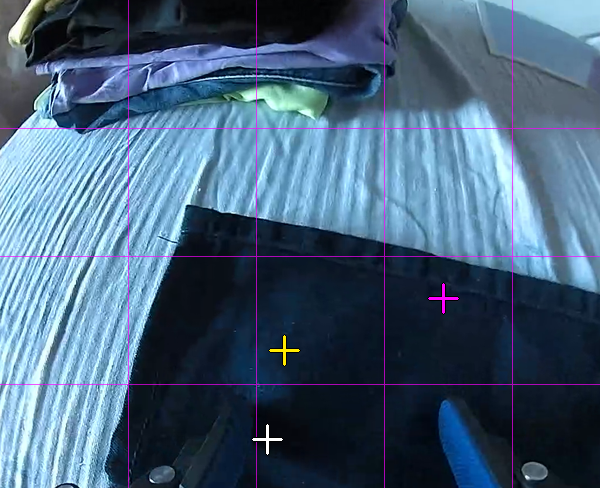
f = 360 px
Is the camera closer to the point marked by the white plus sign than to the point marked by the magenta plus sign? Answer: yep
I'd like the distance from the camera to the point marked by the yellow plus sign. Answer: 5 inches
